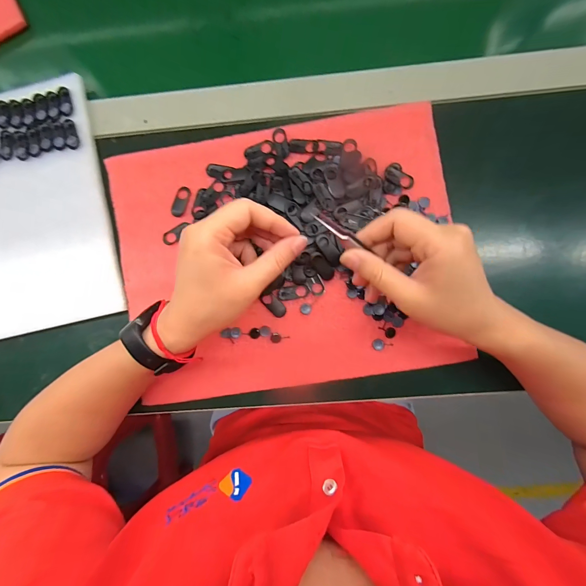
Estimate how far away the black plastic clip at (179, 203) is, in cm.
30.6
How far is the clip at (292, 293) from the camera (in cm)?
30.0
